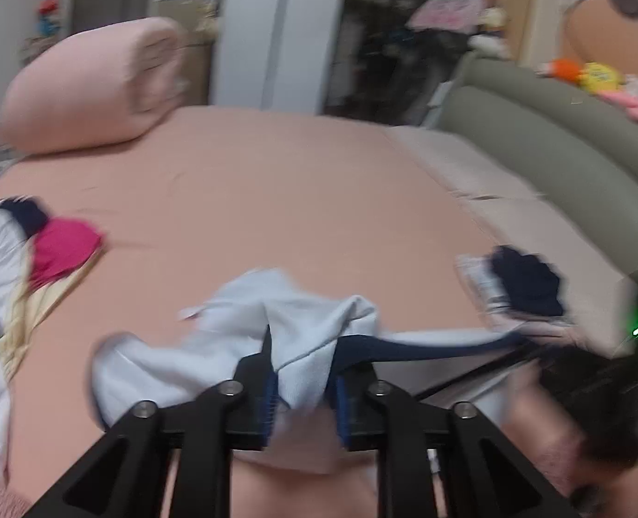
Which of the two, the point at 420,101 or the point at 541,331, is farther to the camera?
the point at 420,101

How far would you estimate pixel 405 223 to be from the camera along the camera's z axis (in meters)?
0.575

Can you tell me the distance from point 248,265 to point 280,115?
0.954 m

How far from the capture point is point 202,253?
392mm

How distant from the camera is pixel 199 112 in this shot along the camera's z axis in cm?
100.0

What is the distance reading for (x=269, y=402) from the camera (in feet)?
0.246

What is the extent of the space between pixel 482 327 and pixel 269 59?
1859mm

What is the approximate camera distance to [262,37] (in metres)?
1.374

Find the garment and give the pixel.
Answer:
(233, 350)

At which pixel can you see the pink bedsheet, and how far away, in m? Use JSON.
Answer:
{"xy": [261, 183], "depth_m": 0.587}

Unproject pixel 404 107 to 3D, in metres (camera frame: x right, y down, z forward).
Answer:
(0.665, -1.153, 1.908)

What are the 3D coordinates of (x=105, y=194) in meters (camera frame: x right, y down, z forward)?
(-0.440, -0.135, 0.461)

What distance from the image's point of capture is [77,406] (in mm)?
180

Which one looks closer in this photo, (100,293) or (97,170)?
(100,293)

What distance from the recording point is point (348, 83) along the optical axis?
1.725 meters

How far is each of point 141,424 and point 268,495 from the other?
0.199 m

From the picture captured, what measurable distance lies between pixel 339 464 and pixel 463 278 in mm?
381

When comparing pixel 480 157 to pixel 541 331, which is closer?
pixel 541 331

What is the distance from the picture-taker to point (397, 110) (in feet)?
6.289
